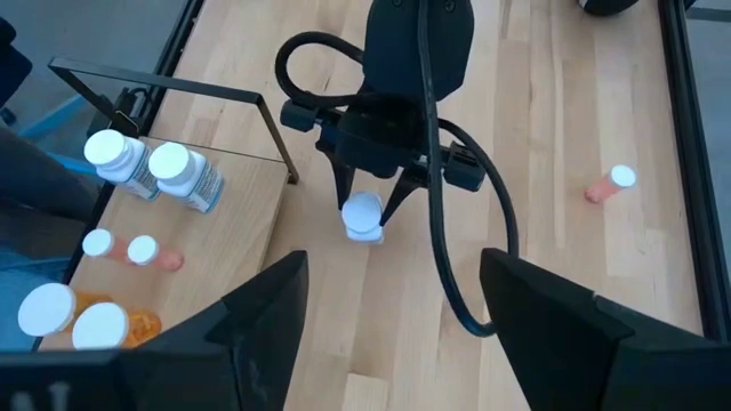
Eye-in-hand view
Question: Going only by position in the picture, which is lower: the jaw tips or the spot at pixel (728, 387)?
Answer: The spot at pixel (728, 387) is lower in the picture.

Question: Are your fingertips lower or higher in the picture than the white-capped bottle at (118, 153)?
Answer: The fingertips are lower in the picture.

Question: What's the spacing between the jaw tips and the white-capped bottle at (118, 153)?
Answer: Close to 36.1 cm.

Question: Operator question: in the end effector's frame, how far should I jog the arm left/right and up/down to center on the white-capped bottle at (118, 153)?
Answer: Move 25.1 cm left and 2.5 cm down.

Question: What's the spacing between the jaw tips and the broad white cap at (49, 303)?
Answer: Close to 37.4 cm.

